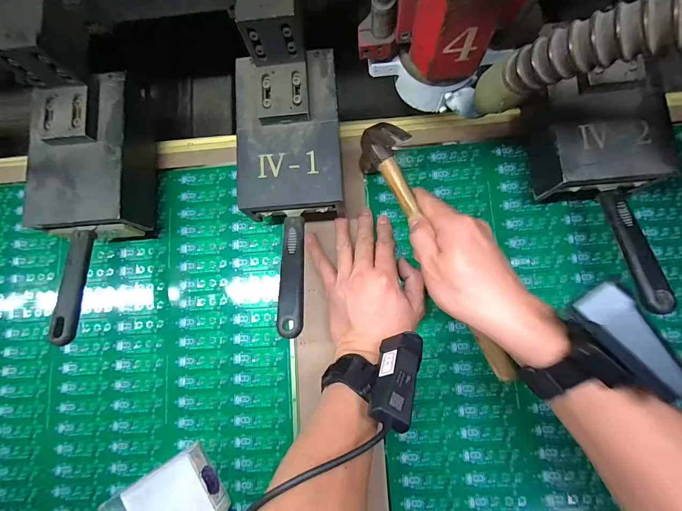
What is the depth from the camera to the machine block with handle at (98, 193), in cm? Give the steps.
Edge pixels: (70, 85), (70, 342)
Real size across the view ≈ 29.2 cm
Size in the image = 342 − 85 = 257 px
Focal length ≈ 330 px
Distance = focal length × real size / size in the image = 330 × 29.2 / 257 = 37.5 cm
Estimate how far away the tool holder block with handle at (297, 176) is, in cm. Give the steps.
Edge pixels: (270, 68), (286, 338)
Real size across the view ≈ 27.0 cm
Size in the image = √((286 − 270)² + (338 − 68)²) = 270 px
Distance = focal length × real size / size in the image = 330 × 27.0 / 270 = 33.0 cm
